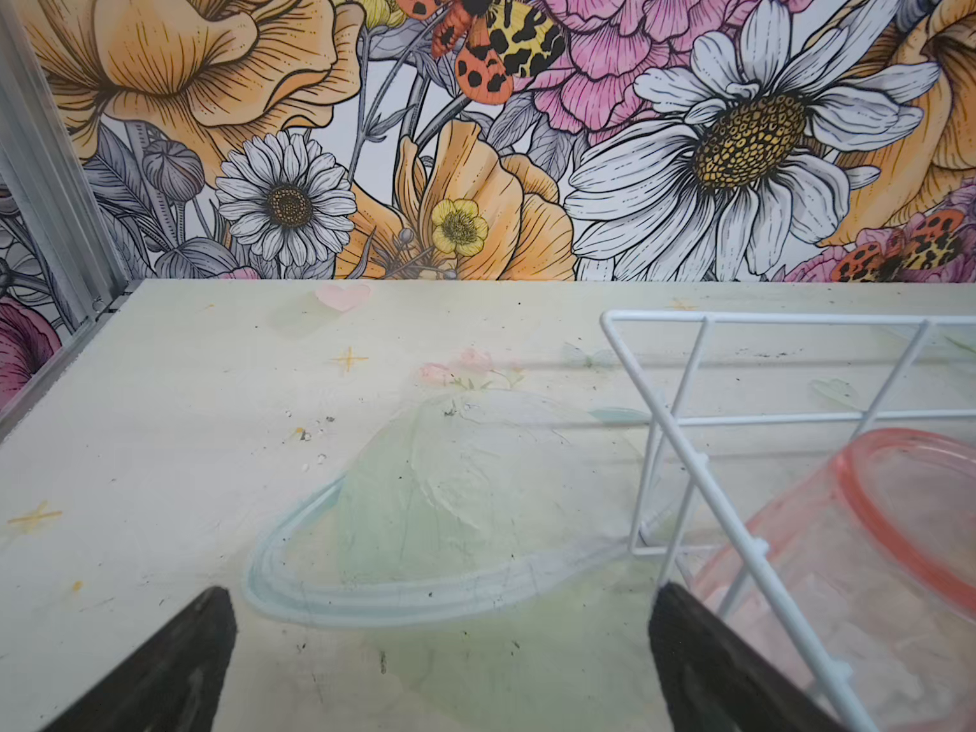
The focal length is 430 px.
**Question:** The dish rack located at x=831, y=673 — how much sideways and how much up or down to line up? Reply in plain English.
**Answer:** The in-plane displacement between the gripper axis and the dish rack located at x=831, y=673 amounts to 7.7 centimeters to the right and 0.1 centimeters down.

